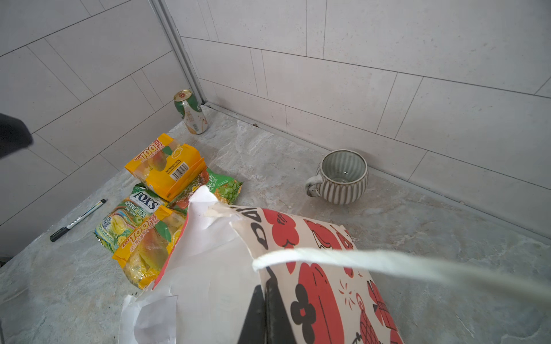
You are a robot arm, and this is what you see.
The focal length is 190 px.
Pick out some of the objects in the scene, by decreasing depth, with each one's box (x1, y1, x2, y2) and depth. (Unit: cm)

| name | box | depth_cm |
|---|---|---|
| green gold can | [174, 90, 208, 134] | 56.5 |
| yellow snack packet | [125, 134, 206, 201] | 46.5 |
| green candy bag | [95, 183, 167, 253] | 44.7 |
| striped ceramic mug | [305, 149, 368, 205] | 43.9 |
| yellow snack packet | [112, 206, 185, 289] | 36.1 |

